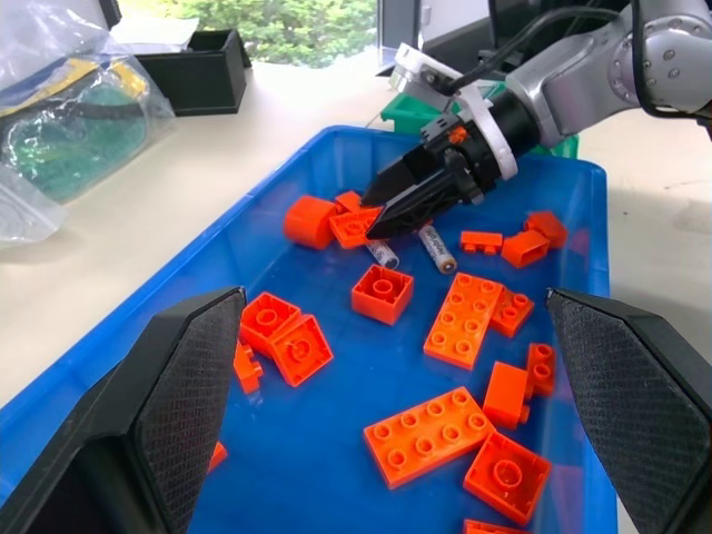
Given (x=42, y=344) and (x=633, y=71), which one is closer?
(x=633, y=71)

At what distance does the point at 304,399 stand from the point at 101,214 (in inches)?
11.48

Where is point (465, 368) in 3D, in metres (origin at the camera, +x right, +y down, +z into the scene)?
(0.063, 0.055, 0.250)

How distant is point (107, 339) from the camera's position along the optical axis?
209mm

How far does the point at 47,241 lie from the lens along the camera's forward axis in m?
0.373

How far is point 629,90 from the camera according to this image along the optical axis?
9.62 inches

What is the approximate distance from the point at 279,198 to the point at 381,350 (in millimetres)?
136

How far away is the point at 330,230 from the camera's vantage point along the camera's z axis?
0.331m

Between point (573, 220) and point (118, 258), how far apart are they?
13.79 inches

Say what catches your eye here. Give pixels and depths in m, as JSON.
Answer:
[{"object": "batteries", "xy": [436, 248], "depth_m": 0.313}]

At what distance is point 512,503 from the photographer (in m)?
0.186

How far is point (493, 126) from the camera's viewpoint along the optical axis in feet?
0.889

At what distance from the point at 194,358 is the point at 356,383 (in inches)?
7.15

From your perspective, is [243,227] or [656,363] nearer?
[656,363]

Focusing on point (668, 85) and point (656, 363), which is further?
point (668, 85)

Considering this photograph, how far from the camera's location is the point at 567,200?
0.330 m

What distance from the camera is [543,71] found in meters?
0.264

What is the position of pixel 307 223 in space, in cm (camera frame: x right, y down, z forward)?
(-3.4, -3.6, 32.1)
